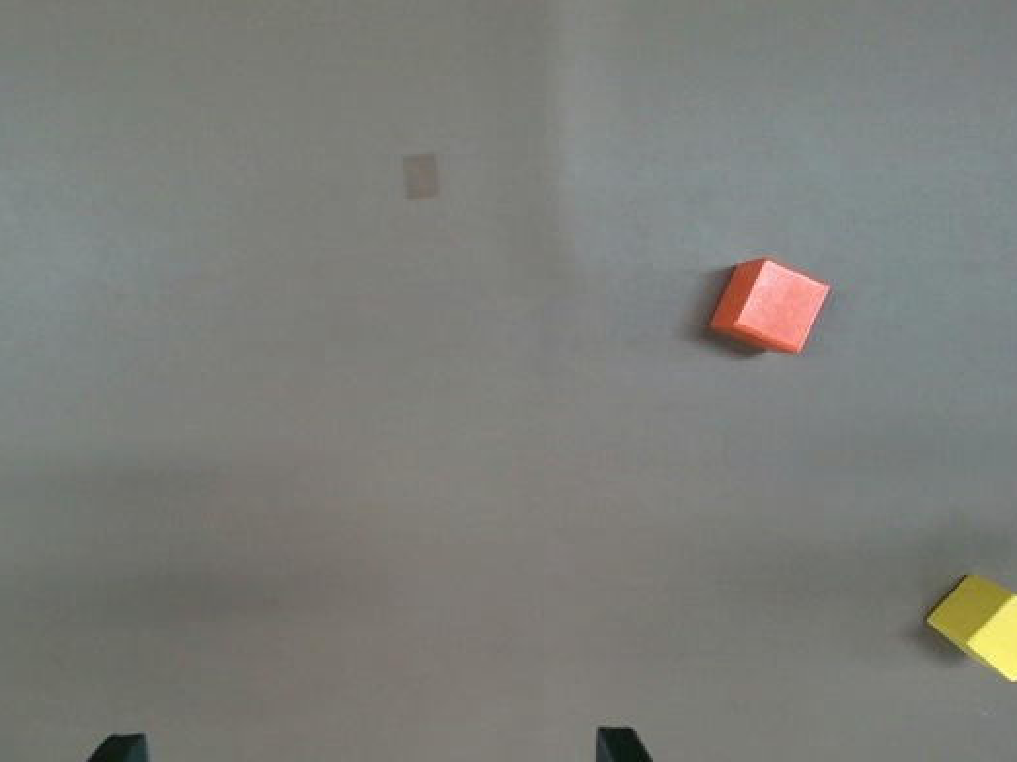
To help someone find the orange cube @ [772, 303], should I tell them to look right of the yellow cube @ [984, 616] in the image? No.
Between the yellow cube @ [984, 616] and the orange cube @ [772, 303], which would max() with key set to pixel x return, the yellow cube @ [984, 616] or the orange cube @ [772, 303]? The yellow cube.
